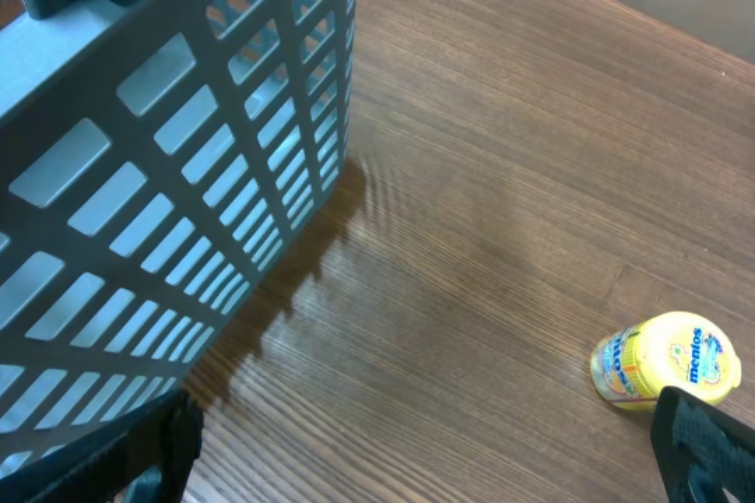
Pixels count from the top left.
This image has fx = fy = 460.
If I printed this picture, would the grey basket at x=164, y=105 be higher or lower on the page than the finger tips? higher
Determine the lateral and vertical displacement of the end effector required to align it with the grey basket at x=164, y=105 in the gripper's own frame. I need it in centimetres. 8.2 cm left; 5.2 cm up
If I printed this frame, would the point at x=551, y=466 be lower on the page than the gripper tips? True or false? true
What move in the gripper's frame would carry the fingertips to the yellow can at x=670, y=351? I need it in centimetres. 14.2 cm right; 9.4 cm down; 13.9 cm forward
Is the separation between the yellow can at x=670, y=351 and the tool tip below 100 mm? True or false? false
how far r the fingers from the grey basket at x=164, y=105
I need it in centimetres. approx. 12.3 cm
